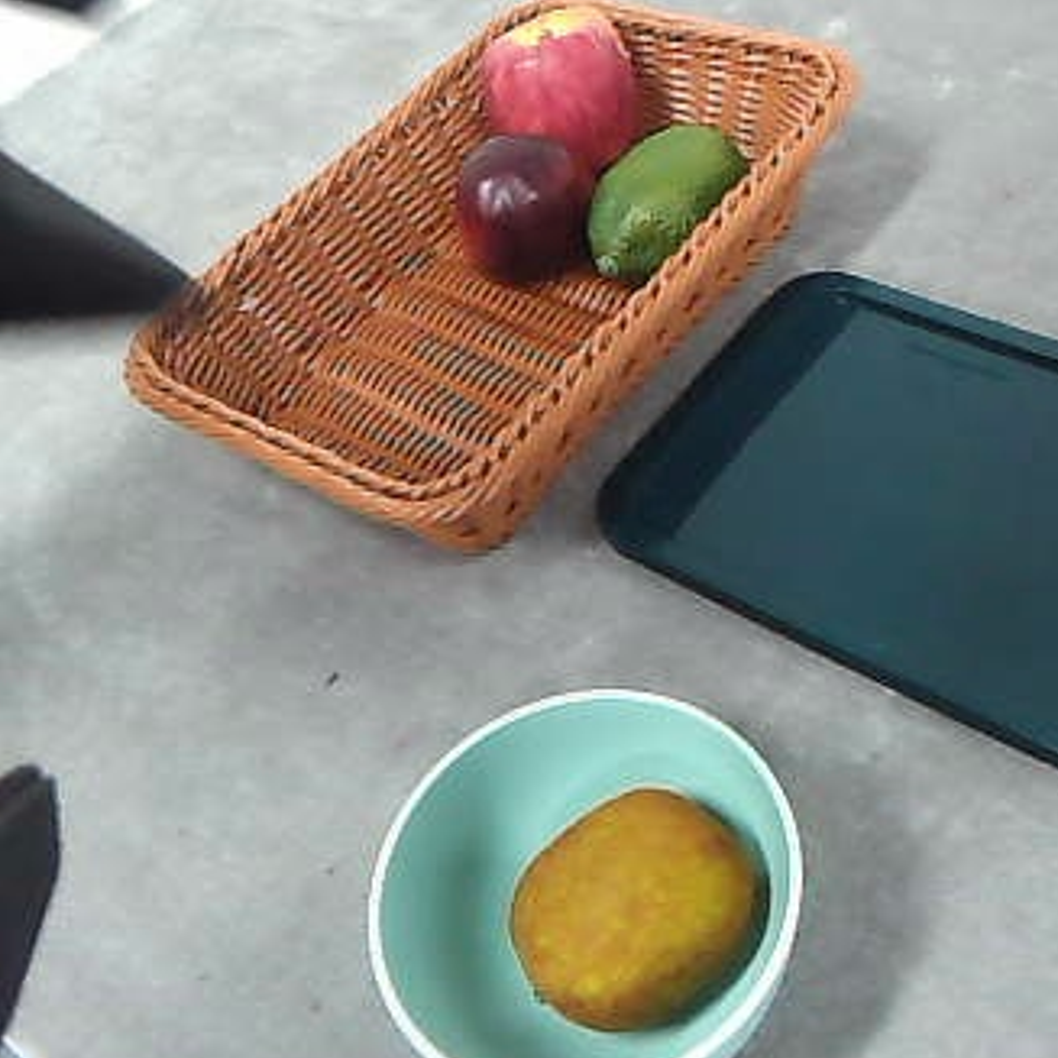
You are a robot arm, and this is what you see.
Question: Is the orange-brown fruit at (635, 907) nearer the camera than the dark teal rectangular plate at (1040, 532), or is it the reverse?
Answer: orange-brown fruit

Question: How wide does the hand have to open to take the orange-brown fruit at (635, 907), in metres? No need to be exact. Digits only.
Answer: 0.07

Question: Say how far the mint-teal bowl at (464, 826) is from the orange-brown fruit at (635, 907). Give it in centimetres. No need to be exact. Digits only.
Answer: 7

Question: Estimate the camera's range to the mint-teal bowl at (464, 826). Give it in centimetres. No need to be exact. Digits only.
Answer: 44

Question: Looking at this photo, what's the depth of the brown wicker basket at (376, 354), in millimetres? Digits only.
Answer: 628

